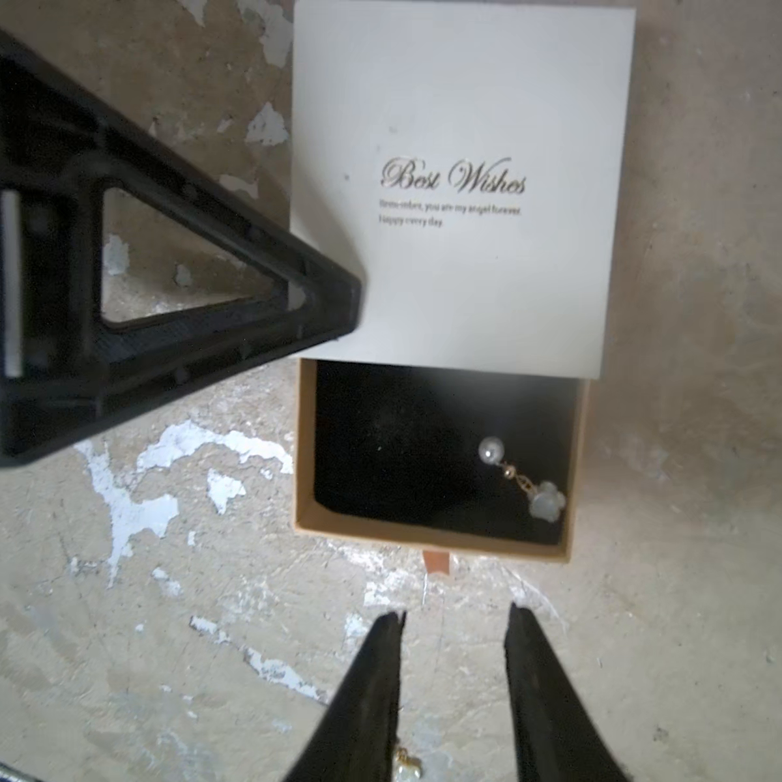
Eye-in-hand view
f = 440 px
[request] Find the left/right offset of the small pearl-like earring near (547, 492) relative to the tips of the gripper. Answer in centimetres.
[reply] right by 3.1 cm
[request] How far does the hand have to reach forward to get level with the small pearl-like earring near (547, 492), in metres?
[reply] roughly 0.052 m
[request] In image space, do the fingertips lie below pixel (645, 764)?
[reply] no
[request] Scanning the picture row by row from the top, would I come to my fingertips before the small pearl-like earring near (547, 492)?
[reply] no
